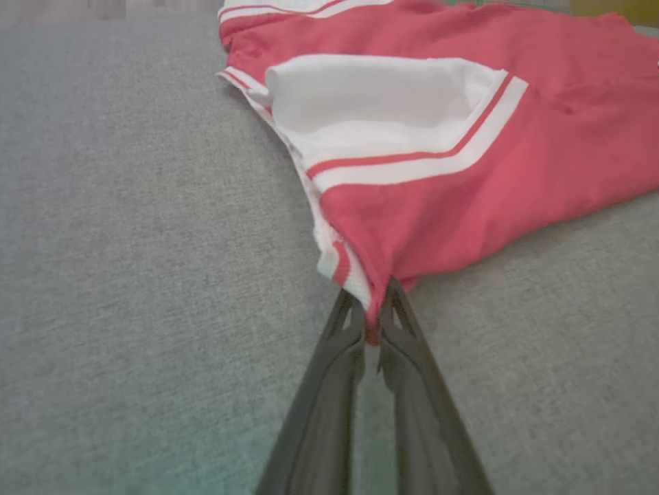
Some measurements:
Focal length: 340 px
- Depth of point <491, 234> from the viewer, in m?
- Its depth is about 0.128 m.
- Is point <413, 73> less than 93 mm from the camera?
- No.
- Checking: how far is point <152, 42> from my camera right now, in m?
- Its depth is about 0.225 m.
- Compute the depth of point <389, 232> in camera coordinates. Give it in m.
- Its depth is about 0.107 m.
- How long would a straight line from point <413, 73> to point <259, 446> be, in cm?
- They're about 16.2 cm apart.
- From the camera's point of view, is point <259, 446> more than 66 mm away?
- Yes.
